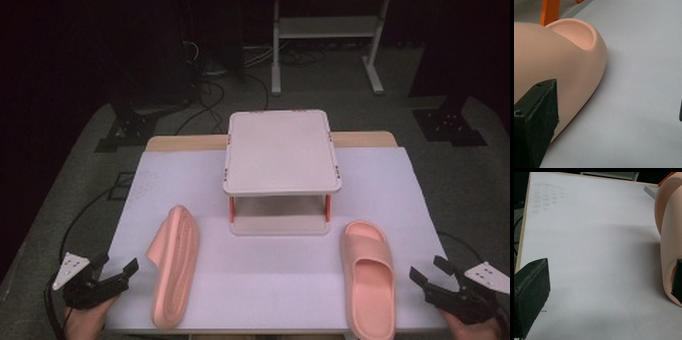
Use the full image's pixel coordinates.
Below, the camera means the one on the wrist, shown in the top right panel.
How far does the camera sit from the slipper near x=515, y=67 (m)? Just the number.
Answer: 0.124
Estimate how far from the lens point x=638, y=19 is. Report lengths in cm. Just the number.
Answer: 29.3
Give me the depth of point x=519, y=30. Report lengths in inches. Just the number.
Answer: 5.8
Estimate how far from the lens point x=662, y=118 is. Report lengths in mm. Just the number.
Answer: 155
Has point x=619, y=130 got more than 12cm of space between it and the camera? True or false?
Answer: true
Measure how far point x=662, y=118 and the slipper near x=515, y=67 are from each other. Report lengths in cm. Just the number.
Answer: 11.6
